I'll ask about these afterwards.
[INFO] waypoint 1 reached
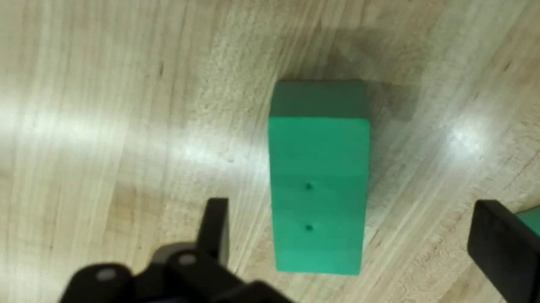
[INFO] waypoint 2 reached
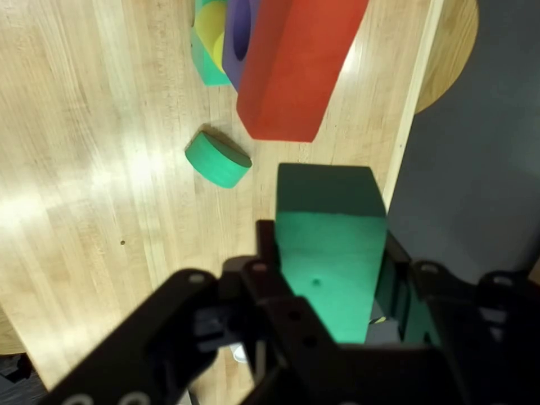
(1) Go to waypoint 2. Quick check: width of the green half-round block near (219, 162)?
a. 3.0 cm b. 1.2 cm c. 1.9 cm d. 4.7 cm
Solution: d
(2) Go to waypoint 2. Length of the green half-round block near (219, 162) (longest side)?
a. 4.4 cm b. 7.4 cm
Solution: b
